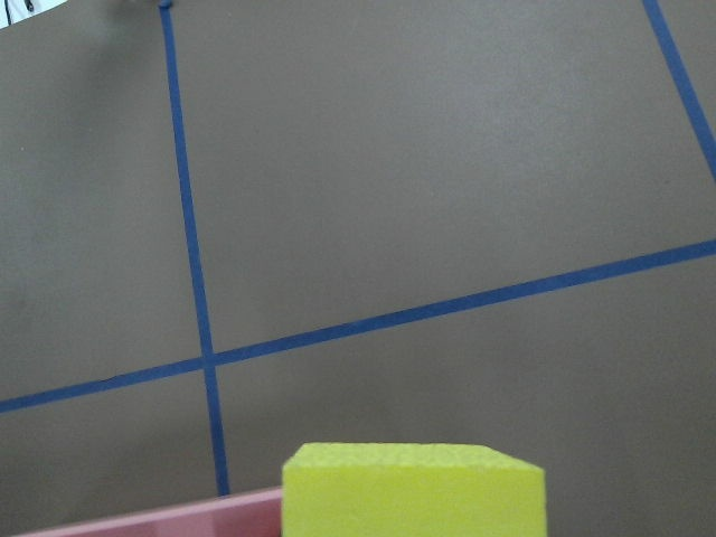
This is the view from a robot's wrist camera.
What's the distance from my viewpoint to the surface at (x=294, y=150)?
43.5 centimeters
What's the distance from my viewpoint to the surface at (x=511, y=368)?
35.7 centimeters
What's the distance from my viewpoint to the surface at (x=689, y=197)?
35.3 centimeters
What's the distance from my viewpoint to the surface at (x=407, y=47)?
43.0 centimeters
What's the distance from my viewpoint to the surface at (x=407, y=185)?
40.4 centimeters
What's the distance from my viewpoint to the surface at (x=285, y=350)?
39.9 centimeters
